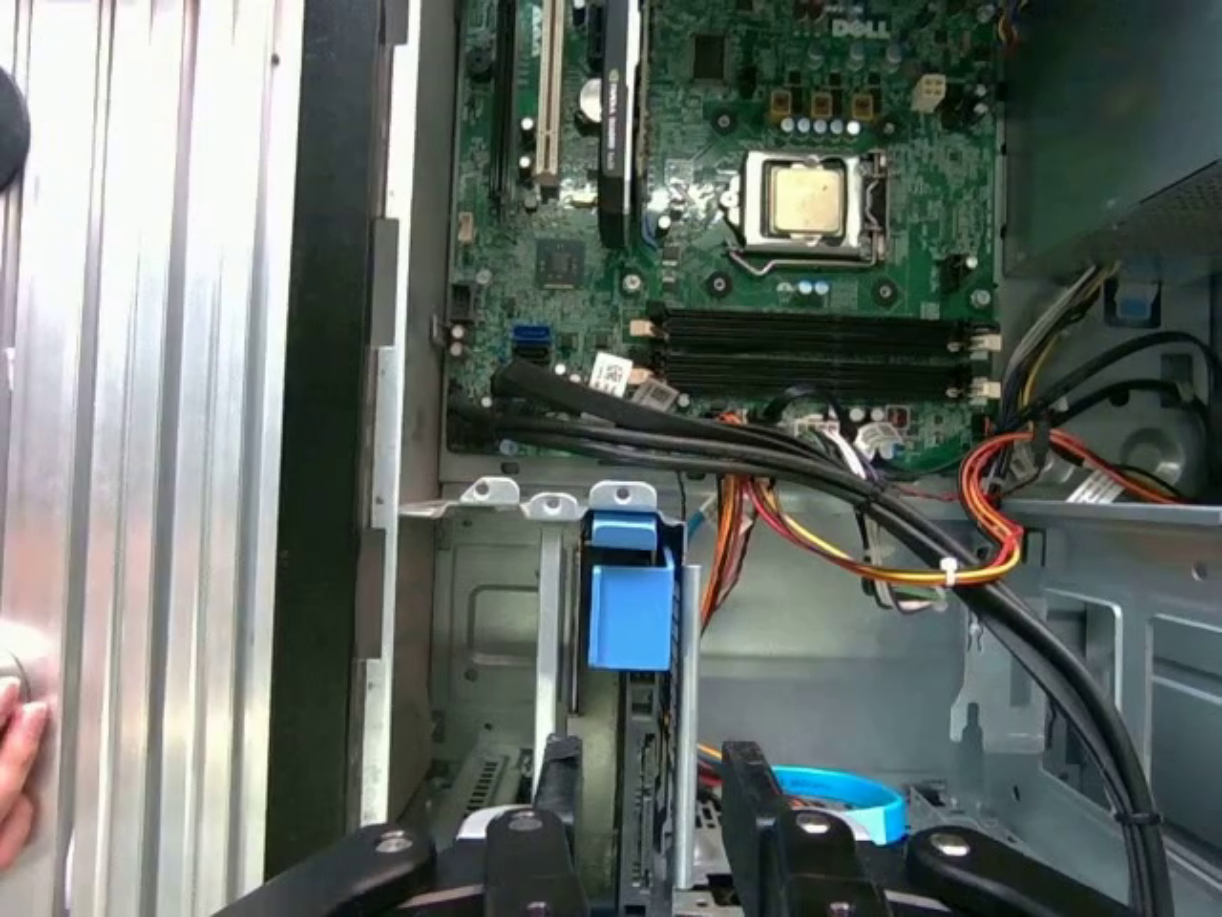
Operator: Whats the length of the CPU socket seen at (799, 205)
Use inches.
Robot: 2.9
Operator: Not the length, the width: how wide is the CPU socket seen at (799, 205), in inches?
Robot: 1.9
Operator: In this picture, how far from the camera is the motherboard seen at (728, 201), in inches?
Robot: 13.2
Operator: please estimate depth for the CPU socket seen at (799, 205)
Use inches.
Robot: 13.1
